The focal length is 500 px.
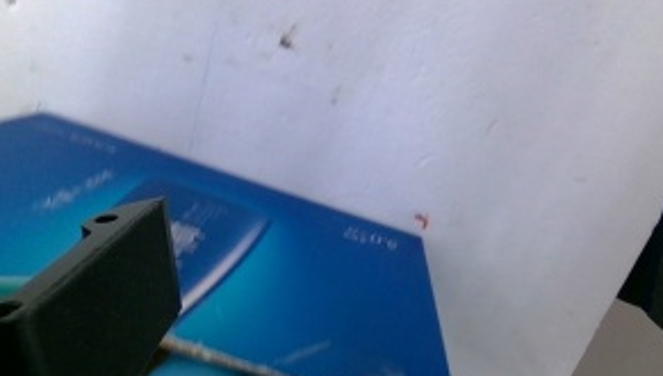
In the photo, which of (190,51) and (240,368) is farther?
(190,51)

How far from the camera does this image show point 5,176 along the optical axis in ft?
0.718

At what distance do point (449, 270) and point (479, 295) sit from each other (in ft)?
0.094

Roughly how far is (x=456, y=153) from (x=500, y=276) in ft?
0.301

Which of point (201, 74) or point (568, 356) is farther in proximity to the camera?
point (568, 356)

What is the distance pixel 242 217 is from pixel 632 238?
0.819 feet

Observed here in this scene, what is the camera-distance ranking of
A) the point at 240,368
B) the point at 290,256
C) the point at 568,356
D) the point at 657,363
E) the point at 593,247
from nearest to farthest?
the point at 240,368 < the point at 290,256 < the point at 593,247 < the point at 568,356 < the point at 657,363

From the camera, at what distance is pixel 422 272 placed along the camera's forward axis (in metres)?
0.268

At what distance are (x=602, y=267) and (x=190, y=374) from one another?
0.898 ft

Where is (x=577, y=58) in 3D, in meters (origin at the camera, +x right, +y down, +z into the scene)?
(0.144, -0.076, 0.281)

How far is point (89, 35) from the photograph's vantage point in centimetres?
29.7

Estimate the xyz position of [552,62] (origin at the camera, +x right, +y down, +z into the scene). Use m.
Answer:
(0.130, -0.073, 0.283)

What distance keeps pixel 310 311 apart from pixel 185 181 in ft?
0.402

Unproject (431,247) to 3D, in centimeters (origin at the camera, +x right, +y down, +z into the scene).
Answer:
(6.6, 3.9, 32.2)

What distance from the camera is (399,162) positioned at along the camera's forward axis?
12.08 inches

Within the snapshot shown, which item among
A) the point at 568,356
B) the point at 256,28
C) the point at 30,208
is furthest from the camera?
the point at 568,356

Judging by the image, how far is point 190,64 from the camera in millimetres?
298

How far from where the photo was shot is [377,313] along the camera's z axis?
21.3 centimetres

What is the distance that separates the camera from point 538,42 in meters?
0.280

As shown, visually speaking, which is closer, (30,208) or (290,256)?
(30,208)

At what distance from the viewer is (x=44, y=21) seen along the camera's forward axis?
11.69 inches

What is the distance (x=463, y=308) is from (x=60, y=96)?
289 millimetres

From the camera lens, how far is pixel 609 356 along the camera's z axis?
111.8 centimetres
